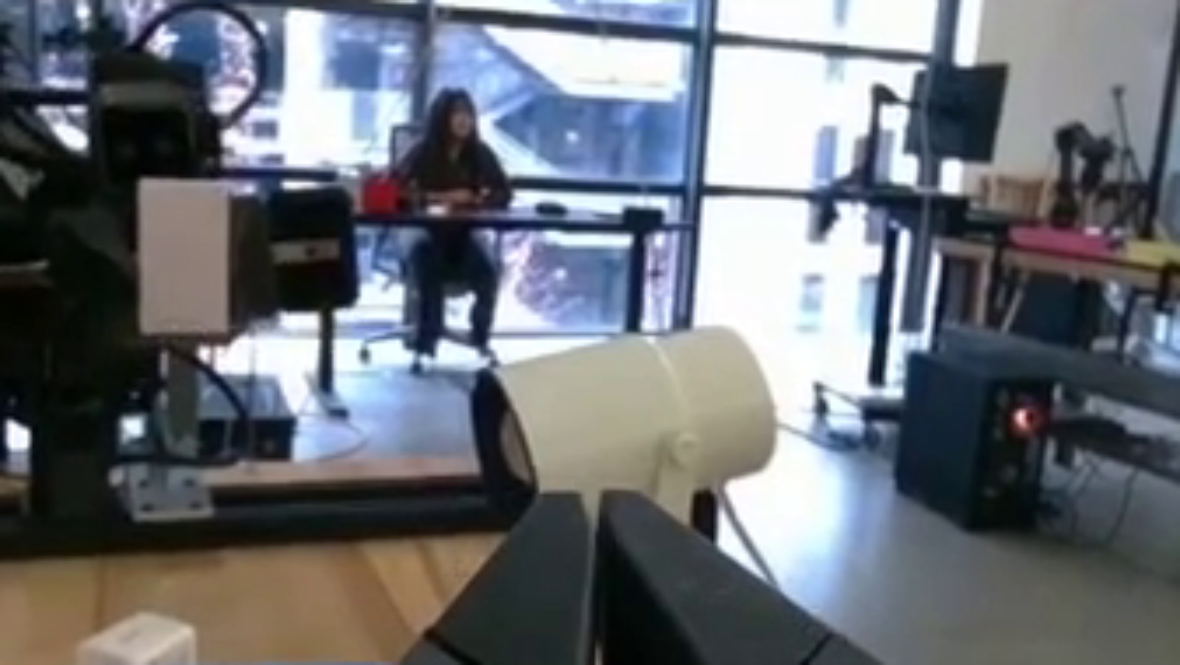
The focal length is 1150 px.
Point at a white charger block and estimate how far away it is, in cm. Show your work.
Position in the image: (148, 645)
Opposite edges: (85, 644), (194, 644)
Apparent size = 194 - 85 = 109 px
Actual size ~ 4.9 cm
Depth = focal length * actual size / apparent size = 1150 * 4.9 / 109 = 51.7 cm
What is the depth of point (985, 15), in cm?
458.0
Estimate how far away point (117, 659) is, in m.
0.522
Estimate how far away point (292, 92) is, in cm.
421.3
